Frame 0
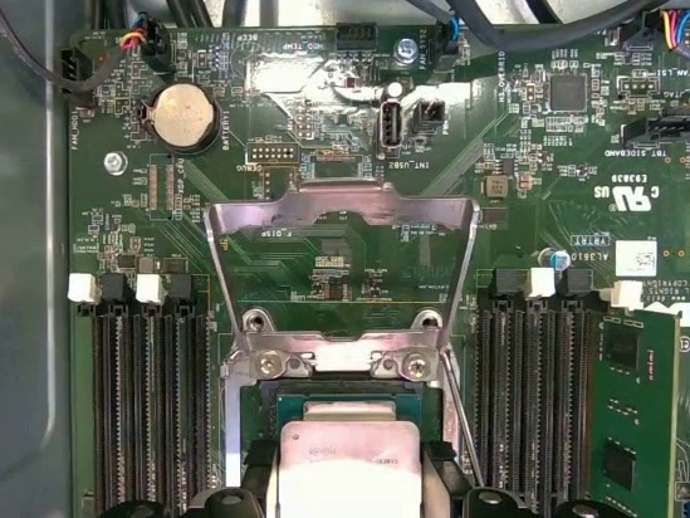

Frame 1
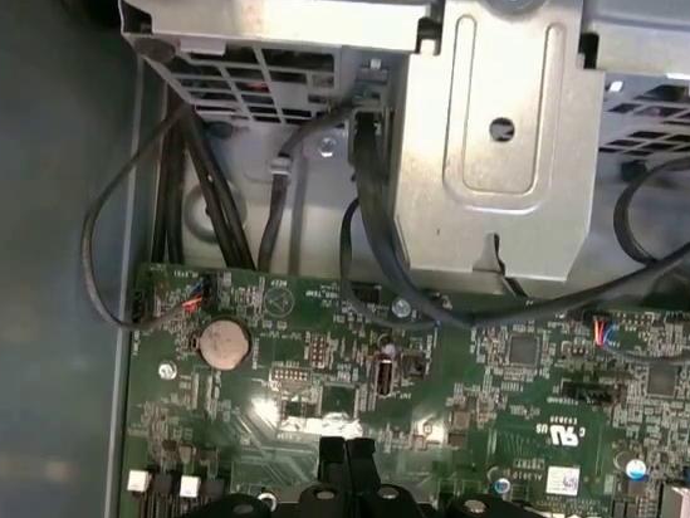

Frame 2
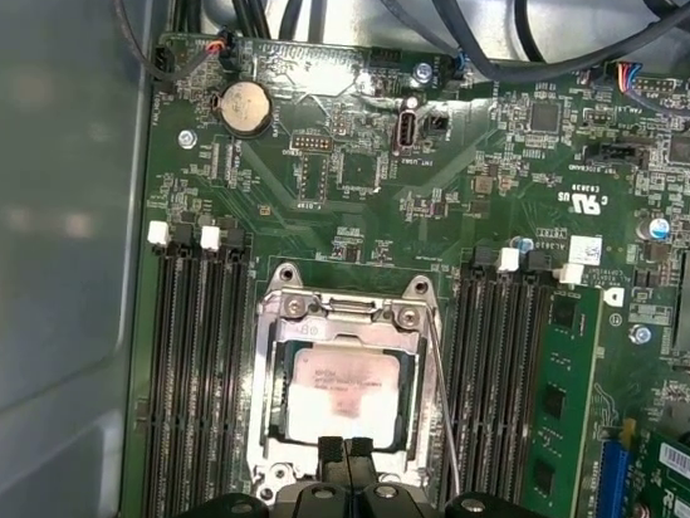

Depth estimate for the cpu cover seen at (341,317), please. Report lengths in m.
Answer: The depth is 0.202 metres.
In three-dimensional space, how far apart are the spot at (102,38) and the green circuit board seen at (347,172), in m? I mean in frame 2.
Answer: ~0.101 metres
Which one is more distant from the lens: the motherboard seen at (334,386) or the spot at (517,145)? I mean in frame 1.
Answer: The motherboard seen at (334,386) is farther.
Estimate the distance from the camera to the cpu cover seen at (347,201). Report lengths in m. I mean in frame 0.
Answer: 0.158 metres, roughly.
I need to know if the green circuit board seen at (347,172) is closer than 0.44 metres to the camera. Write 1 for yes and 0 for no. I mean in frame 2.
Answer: 1
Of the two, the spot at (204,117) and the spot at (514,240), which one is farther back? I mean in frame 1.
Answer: Looks like the spot at (204,117).
